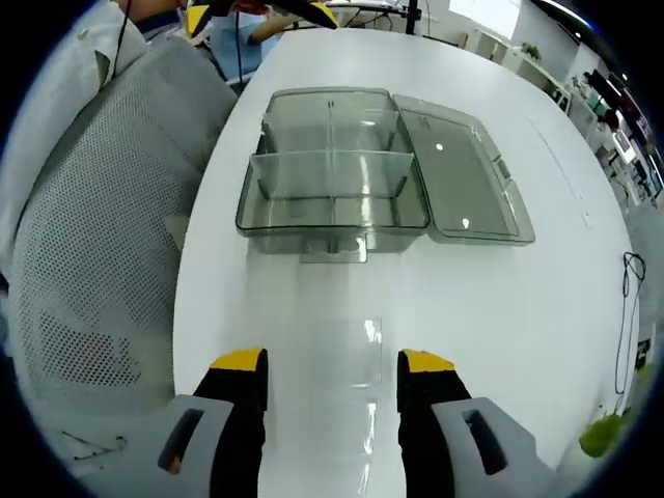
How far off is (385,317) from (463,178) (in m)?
0.134

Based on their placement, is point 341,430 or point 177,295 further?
point 177,295

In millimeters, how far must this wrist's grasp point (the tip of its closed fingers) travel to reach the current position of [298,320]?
37

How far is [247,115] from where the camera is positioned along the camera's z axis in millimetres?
227

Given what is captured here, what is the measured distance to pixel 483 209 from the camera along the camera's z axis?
0.483 ft

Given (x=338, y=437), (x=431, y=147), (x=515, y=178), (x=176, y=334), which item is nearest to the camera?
(x=338, y=437)

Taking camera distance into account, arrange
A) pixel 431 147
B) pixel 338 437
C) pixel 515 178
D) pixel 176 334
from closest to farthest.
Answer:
pixel 338 437 → pixel 176 334 → pixel 431 147 → pixel 515 178

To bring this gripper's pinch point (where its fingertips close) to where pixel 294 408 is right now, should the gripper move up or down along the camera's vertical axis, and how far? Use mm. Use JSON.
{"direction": "down", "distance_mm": 44}

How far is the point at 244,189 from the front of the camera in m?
0.127

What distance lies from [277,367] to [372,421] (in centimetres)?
7.7

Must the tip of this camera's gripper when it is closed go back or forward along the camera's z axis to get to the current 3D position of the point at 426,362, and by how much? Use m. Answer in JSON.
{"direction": "back", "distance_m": 0.042}

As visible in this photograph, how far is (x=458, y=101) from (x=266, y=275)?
372 millimetres

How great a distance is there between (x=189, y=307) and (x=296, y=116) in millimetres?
210

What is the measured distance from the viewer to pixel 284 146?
0.196 metres

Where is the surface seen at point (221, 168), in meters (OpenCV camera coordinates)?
(-0.115, -0.088, 0.194)

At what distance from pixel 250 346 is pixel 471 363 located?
165mm

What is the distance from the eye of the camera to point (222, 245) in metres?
0.164

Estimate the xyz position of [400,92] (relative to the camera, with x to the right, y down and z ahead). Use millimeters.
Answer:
(98, -232, 242)

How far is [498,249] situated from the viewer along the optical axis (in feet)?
0.522

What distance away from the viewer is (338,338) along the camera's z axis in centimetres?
13.9

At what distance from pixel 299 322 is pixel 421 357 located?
0.085 meters

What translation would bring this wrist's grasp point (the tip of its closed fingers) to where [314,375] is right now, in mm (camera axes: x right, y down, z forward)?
(-16, 19, 5)

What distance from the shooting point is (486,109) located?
0.245 m

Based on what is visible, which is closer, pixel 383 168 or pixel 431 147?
pixel 383 168

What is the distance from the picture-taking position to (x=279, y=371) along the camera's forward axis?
0.131 metres

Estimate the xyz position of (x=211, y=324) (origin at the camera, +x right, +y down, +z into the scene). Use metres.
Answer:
(-0.092, 0.053, 0.142)
